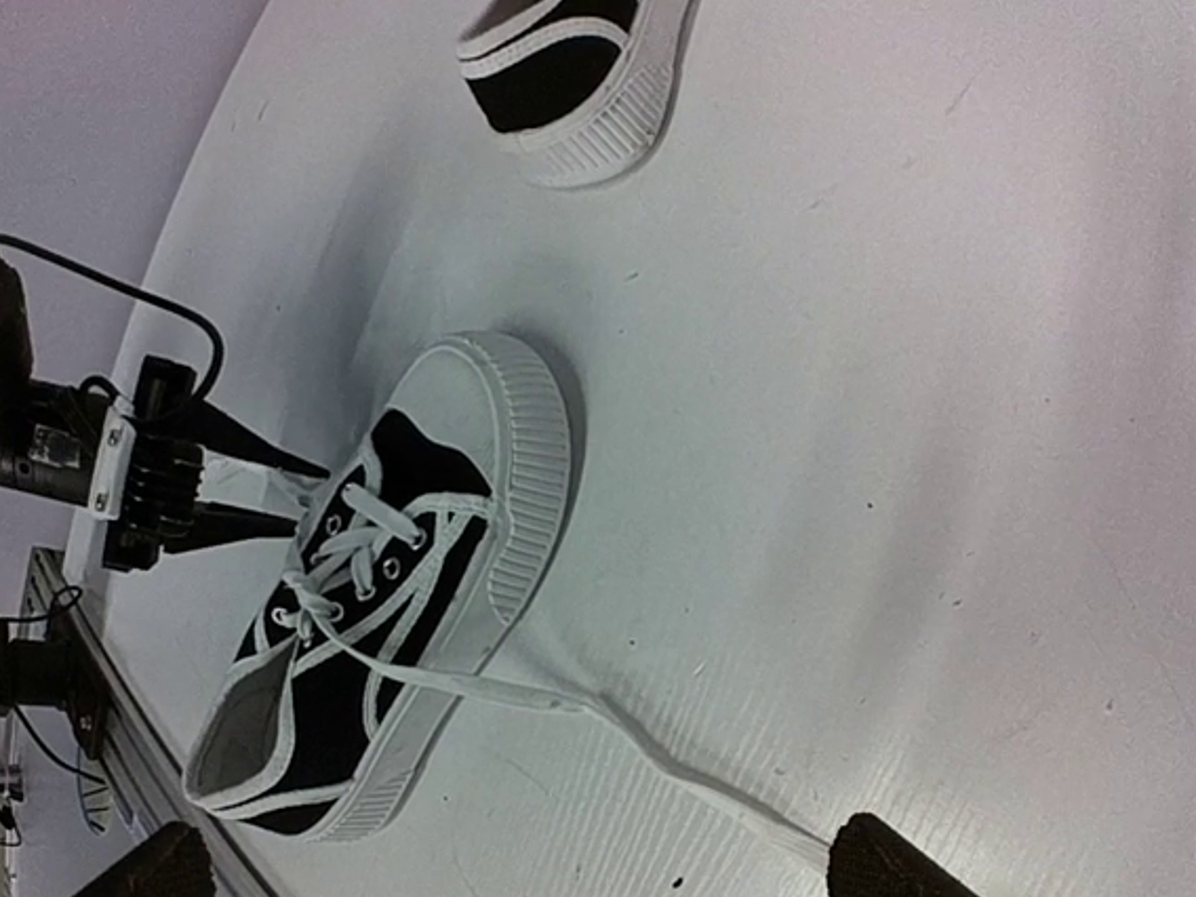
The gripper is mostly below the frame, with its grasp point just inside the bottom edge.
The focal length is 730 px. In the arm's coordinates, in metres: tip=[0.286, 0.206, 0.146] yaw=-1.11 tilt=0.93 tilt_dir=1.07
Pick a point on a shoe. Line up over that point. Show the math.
Shoe: pixel (571, 72)
Spot straight below the gripper: (817, 754)
Offset right in the image ≈ -0.043 m
Offset up in the image ≈ 0.250 m
Image right, in the arm's axes = (cos(yaw), sin(yaw)) = (cos(-1.11), sin(-1.11)) = (0.445, -0.896)
Image up, in the arm's axes = (-sin(yaw), cos(yaw)) = (0.896, 0.445)
Move = offset right × image right + offset up × image up = -0.043 × (0.445, -0.896) + 0.250 × (0.896, 0.445) = (0.205, 0.150) m
Goal = tip + move = (0.286, 0.206) + (0.205, 0.150) = (0.491, 0.356) m
Length of the move = √(0.205² + 0.150²) = 0.254 m
Lined up before moving (within 0.02 m)? 0.254 ≥ 0.02, so no
